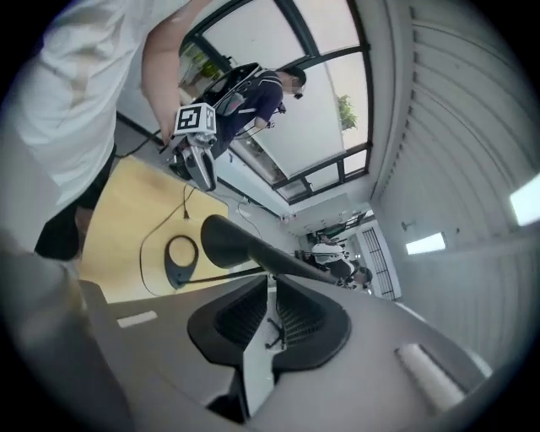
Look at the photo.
[request] How far into the scene is the point at (x=305, y=225), counting from the camera?
[reply] 3.03 m
[request] How distant is the point at (x=387, y=195) from the point at (x=174, y=236)?
[reply] 3.97 m
[request] which one closer to camera, the point at (x=387, y=195) or the point at (x=169, y=248)?
[reply] The point at (x=169, y=248)
